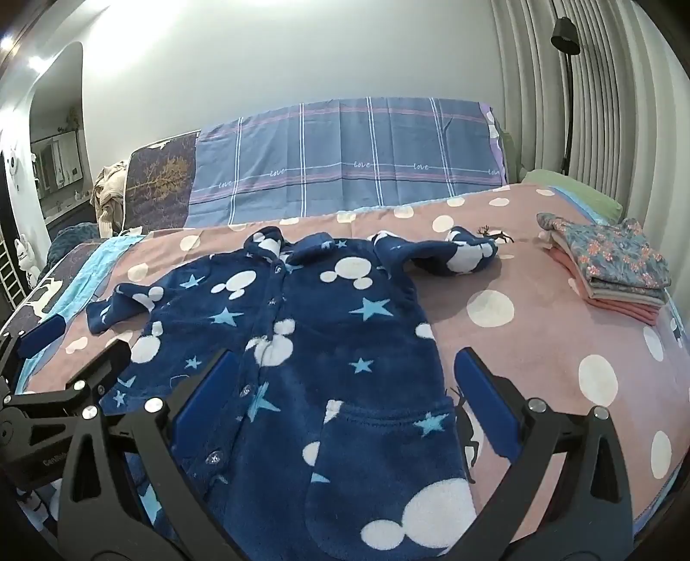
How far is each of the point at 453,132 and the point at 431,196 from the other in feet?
1.186

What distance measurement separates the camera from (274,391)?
0.239 m

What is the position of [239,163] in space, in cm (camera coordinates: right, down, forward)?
(-46.9, -48.6, 104.0)

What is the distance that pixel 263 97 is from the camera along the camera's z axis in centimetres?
104.2

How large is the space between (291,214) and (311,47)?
0.885 m

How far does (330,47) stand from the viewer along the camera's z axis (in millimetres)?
947

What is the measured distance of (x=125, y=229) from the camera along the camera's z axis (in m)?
1.008

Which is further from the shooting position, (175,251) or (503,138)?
(503,138)

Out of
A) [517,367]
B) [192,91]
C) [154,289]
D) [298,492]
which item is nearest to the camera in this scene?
[298,492]

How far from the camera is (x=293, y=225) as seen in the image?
855 millimetres

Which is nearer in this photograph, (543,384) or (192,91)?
(543,384)

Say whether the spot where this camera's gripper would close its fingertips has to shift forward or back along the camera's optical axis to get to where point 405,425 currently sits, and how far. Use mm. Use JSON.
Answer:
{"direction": "forward", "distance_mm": 64}

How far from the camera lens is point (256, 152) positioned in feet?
3.397

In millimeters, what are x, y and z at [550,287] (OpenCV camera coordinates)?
(317, 22, 317)

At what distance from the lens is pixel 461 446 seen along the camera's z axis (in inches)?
7.08

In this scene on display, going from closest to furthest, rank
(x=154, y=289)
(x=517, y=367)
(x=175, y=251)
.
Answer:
(x=517, y=367), (x=154, y=289), (x=175, y=251)

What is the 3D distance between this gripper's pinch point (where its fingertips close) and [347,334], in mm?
184

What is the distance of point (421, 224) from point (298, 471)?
2.439 feet

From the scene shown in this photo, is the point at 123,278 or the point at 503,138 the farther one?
the point at 503,138

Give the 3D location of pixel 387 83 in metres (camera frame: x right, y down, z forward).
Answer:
(0.207, -0.925, 1.038)

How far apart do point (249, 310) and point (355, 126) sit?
0.970 meters

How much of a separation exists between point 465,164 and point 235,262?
3.344 feet

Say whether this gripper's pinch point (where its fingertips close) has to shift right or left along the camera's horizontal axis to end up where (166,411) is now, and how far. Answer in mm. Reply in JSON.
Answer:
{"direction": "left", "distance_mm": 57}

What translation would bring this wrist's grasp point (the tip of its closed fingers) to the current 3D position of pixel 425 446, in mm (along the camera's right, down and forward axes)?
(64, 103, 43)

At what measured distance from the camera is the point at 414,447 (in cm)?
17.4

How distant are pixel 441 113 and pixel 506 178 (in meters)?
0.428

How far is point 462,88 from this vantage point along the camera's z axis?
104.5cm
